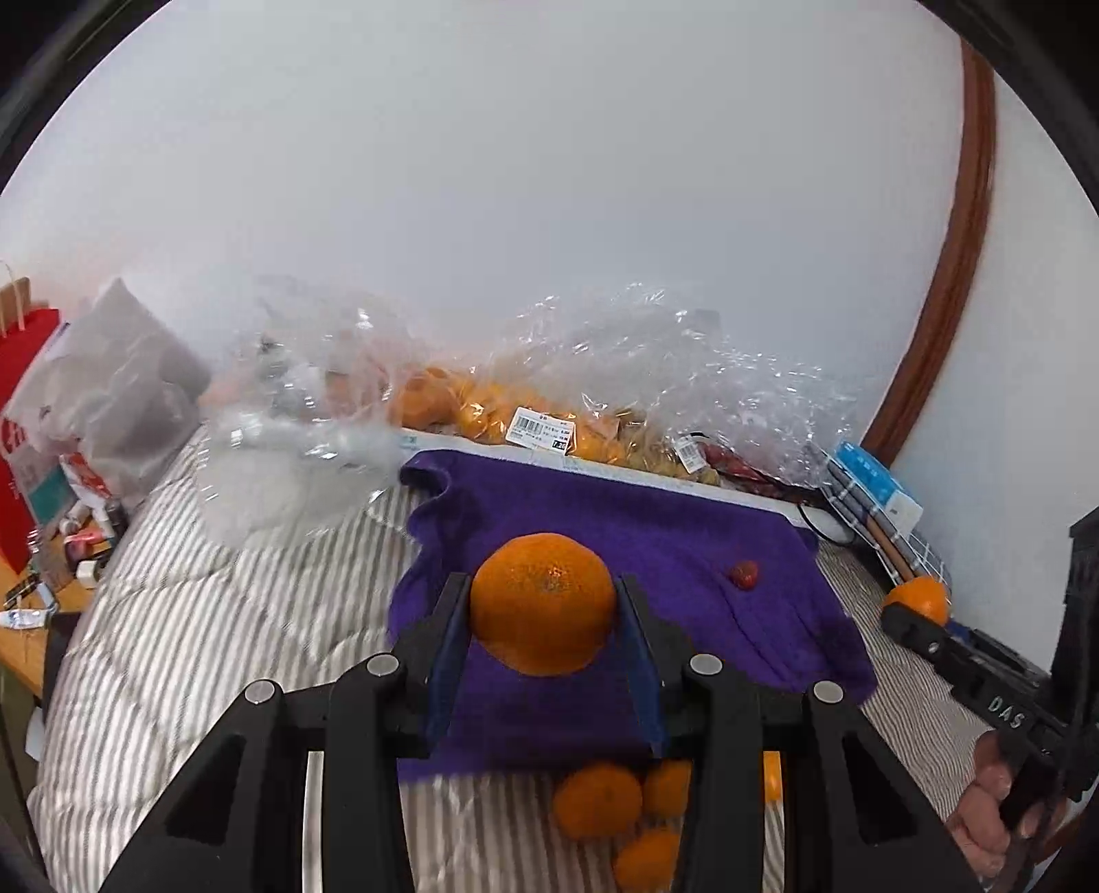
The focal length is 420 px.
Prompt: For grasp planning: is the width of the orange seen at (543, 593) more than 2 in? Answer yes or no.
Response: no

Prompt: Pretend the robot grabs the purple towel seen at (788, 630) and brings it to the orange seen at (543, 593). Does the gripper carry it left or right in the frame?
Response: left

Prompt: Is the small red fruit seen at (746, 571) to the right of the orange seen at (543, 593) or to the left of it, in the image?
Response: right

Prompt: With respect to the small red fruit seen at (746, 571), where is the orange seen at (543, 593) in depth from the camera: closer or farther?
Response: closer

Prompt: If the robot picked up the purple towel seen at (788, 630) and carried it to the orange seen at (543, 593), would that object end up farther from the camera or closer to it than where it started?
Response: closer

